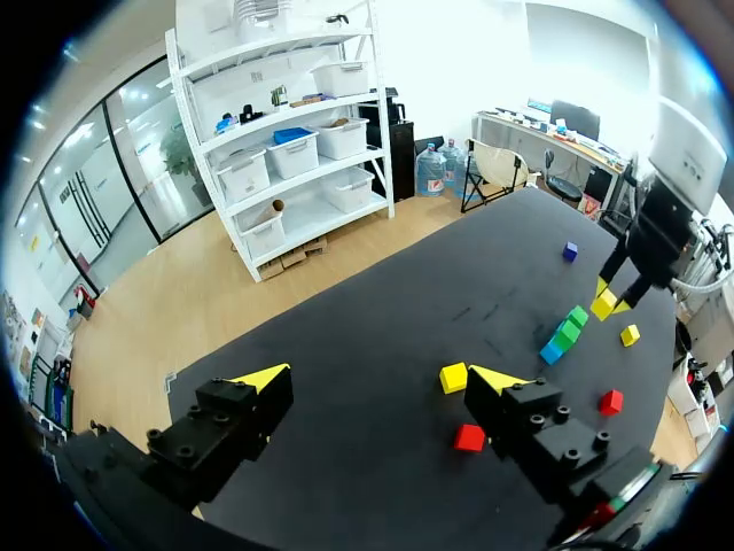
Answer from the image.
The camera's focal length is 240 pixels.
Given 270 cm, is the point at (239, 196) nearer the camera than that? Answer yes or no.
yes
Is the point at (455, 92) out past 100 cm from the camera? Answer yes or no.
yes
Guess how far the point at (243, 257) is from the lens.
approximately 134.0 cm
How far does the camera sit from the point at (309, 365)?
approximately 33.4 cm
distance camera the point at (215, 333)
approximately 121.9 cm
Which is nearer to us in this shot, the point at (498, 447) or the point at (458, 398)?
the point at (498, 447)
